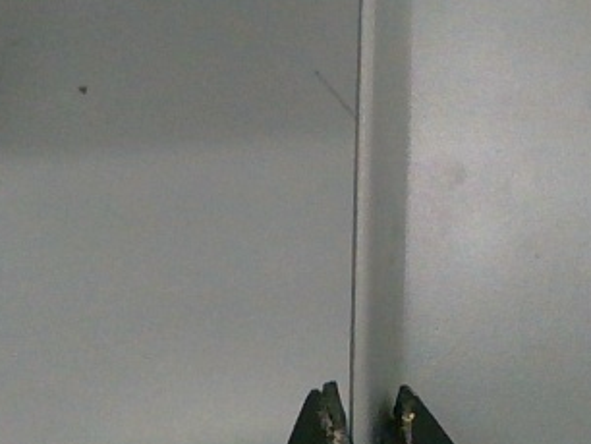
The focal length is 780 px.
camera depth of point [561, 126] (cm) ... 11.8
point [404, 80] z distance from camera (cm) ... 12.1
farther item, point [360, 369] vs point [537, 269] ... point [537, 269]
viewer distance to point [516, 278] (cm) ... 11.0
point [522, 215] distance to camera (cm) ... 11.2
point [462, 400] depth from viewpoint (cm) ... 11.0
